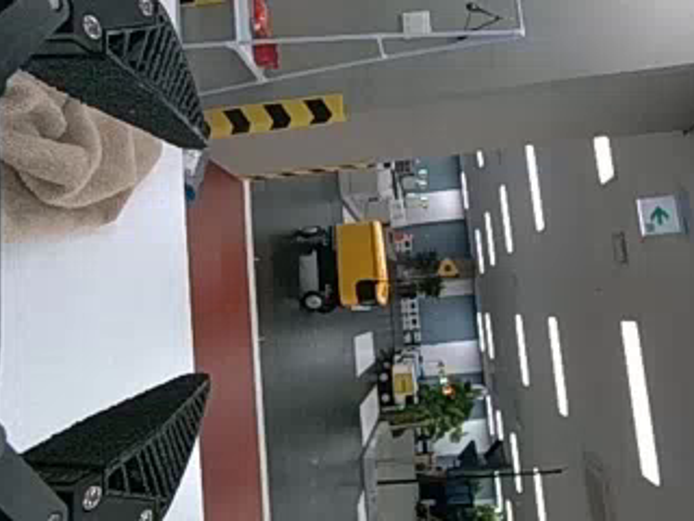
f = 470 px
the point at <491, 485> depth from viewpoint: 11.5 m
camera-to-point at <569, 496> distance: 5.8 m
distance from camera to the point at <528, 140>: 2.6 m
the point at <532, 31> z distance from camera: 2.0 m
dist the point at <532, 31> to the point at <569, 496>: 6.0 m
